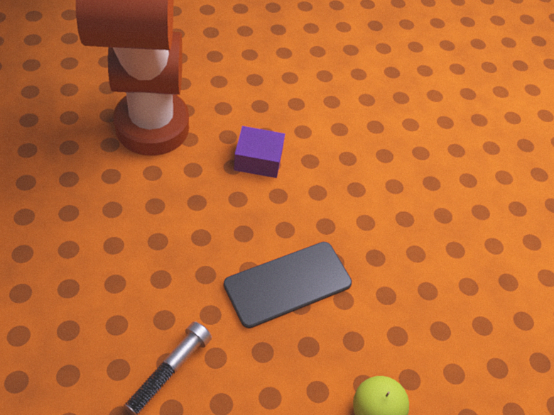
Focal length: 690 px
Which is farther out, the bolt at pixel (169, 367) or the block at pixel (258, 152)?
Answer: The block
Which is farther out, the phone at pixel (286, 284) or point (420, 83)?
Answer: Point (420, 83)
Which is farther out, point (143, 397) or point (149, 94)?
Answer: Point (149, 94)
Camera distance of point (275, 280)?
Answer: 87.1 centimeters
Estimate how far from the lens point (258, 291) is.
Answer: 86.0 centimeters
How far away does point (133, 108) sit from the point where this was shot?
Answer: 93.4 centimeters
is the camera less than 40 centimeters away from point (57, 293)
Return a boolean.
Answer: False
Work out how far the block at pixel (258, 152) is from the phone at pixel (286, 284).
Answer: 19.5 centimeters
